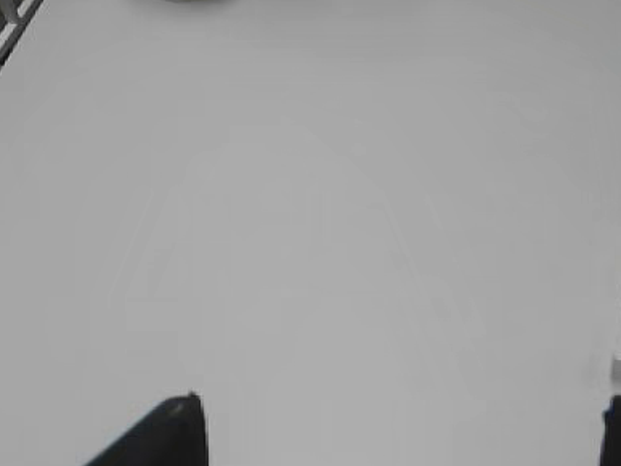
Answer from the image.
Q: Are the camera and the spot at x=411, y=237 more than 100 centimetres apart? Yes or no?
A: no
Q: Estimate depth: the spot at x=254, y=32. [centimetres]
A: 60.5 centimetres
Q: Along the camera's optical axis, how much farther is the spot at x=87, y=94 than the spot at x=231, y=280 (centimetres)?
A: 11.4 centimetres
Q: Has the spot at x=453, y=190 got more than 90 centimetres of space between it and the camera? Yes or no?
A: no
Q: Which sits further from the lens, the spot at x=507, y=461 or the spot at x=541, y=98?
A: the spot at x=541, y=98
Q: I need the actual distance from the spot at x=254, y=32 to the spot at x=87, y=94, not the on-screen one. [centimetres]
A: 13.0 centimetres
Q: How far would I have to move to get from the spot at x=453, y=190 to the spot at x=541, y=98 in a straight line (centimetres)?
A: 11.3 centimetres
